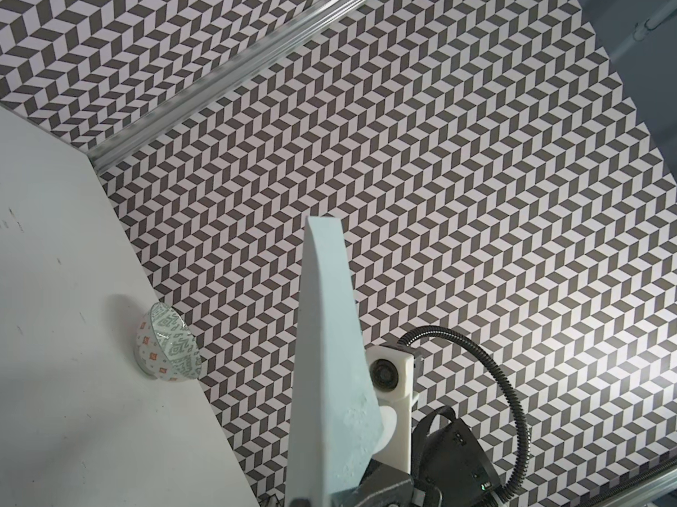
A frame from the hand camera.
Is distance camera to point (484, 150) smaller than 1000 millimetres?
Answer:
yes
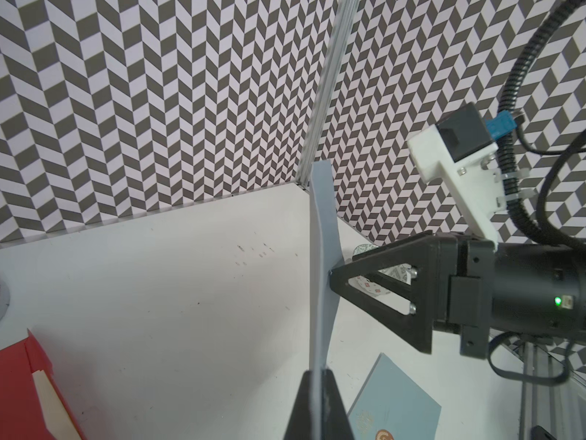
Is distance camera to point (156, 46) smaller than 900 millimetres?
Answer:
yes
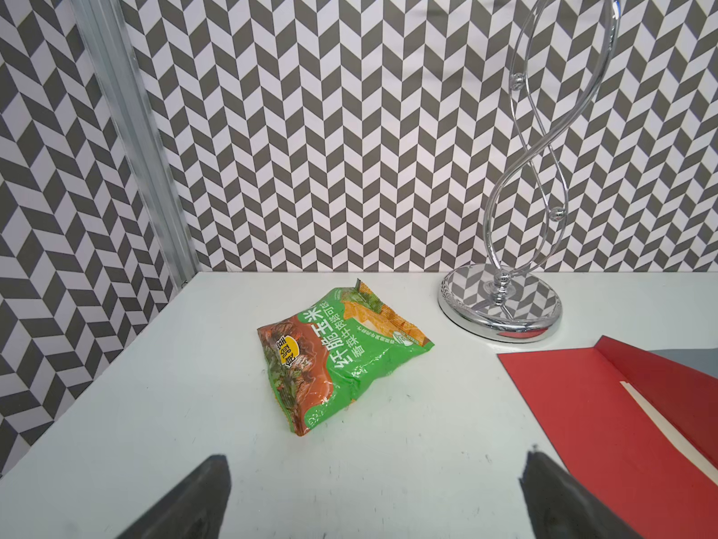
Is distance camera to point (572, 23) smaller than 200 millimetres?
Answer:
no
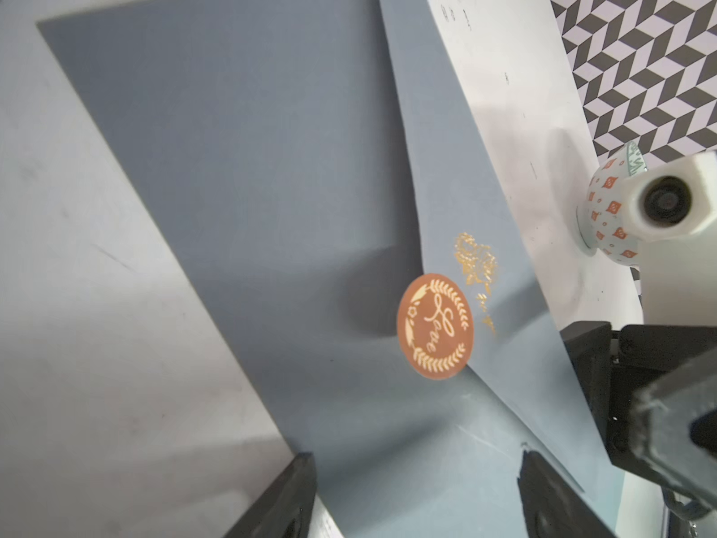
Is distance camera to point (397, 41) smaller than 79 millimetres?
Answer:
no
